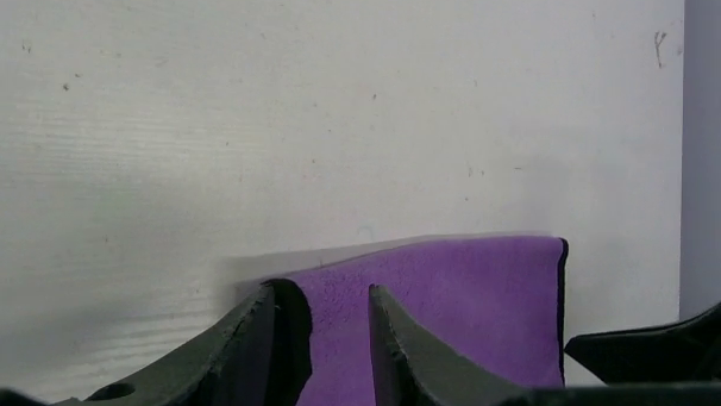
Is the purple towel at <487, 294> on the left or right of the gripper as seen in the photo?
right

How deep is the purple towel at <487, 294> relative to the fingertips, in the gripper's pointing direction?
10 centimetres

